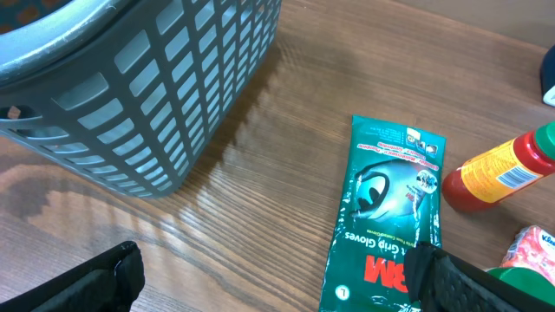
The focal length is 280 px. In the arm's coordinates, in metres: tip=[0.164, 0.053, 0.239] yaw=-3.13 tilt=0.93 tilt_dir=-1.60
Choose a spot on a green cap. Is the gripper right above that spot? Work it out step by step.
Green cap: pixel (521, 277)
Going straight down, the gripper lands at: (262, 287)
Offset right in the image ≈ 0.246 m
Offset up in the image ≈ 0.007 m
Image right, in the arm's axes = (cos(yaw), sin(yaw)) = (cos(-3.13), sin(-3.13)) = (-1.000, -0.012)
Image up, in the arm's axes = (-sin(yaw), cos(yaw)) = (0.012, -1.000)
Move = offset right × image right + offset up × image up = 0.246 × (-1.000, -0.012) + 0.007 × (0.012, -1.000) = (-0.246, -0.010) m
New position = tip + move = (0.164, 0.053) + (-0.246, -0.010) = (-0.082, 0.043) m
Distance to move = √((-0.246)² + (-0.010)²) = 0.246 m
Lined up (within 0.02 m)? 0.246 ≥ 0.02, so no
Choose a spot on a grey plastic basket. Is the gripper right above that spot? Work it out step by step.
Grey plastic basket: pixel (116, 103)
Going straight down, the gripper lands at: (262, 287)
Offset right in the image ≈ -0.095 m
Offset up in the image ≈ 0.091 m
Image right, in the arm's axes = (cos(yaw), sin(yaw)) = (cos(-3.13), sin(-3.13)) = (-1.000, -0.012)
Image up, in the arm's axes = (-sin(yaw), cos(yaw)) = (0.012, -1.000)
Move = offset right × image right + offset up × image up = -0.095 × (-1.000, -0.012) + 0.091 × (0.012, -1.000) = (0.096, -0.090) m
New position = tip + move = (0.164, 0.053) + (0.096, -0.090) = (0.260, -0.037) m
Distance to move = √(0.096² + (-0.090)²) = 0.132 m
Lined up (within 0.02 m)? 0.132 ≥ 0.02, so no
